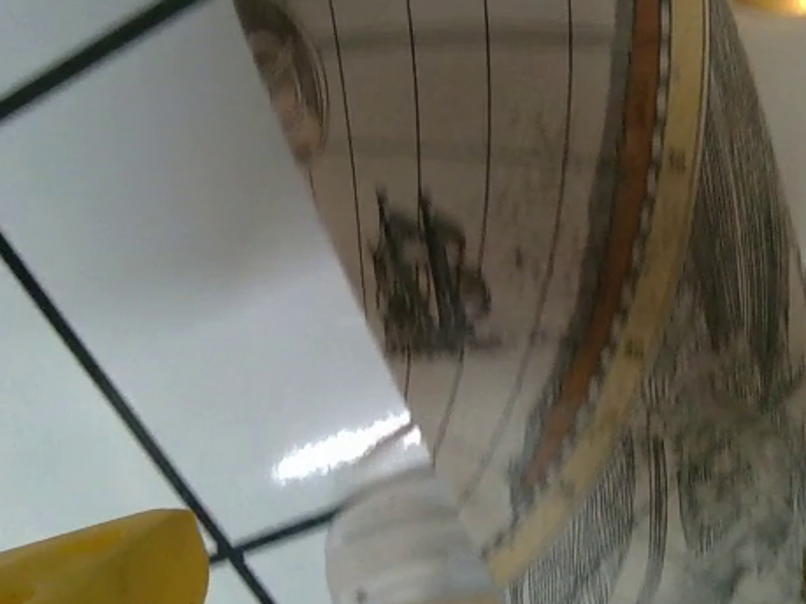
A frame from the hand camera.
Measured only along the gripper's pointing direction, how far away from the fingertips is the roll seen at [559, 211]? 1.5cm.
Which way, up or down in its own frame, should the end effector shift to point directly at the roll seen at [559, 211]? Up.
